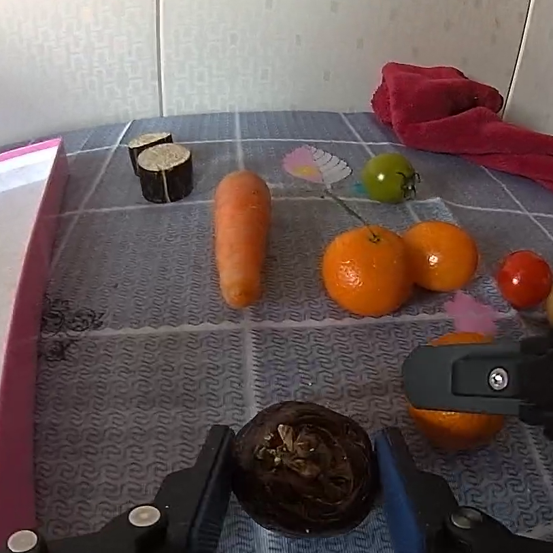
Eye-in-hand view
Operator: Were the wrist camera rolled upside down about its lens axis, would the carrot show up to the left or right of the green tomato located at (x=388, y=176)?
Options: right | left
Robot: right
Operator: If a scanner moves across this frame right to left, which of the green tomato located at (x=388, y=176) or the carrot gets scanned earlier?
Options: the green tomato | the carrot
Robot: the green tomato
